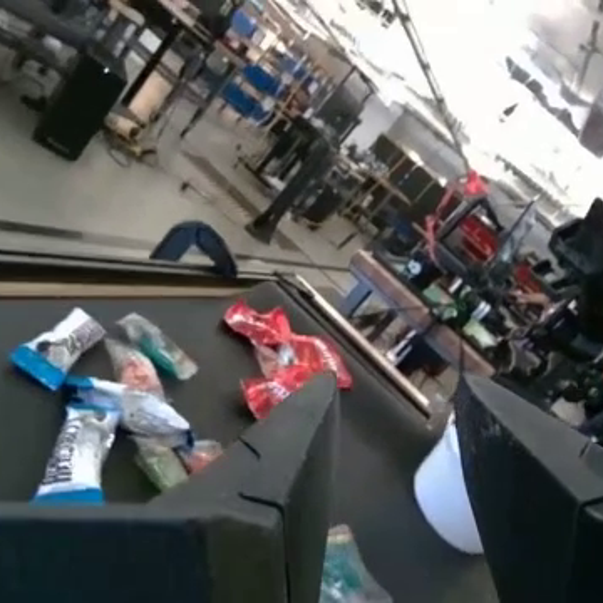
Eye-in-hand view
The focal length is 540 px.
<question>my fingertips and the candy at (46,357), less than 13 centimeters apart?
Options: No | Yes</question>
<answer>No</answer>
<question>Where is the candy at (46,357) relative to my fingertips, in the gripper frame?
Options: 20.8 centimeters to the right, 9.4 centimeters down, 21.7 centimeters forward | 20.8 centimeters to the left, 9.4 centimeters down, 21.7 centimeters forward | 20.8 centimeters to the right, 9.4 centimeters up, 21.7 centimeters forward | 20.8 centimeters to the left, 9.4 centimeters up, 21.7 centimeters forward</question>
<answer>20.8 centimeters to the left, 9.4 centimeters down, 21.7 centimeters forward</answer>
